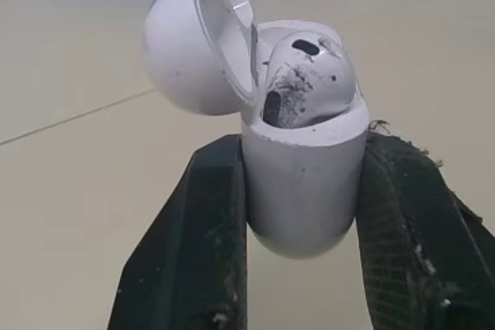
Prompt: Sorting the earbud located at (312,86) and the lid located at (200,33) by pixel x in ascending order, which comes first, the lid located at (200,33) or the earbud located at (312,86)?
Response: the lid

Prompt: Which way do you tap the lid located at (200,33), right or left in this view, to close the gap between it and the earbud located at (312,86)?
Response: right

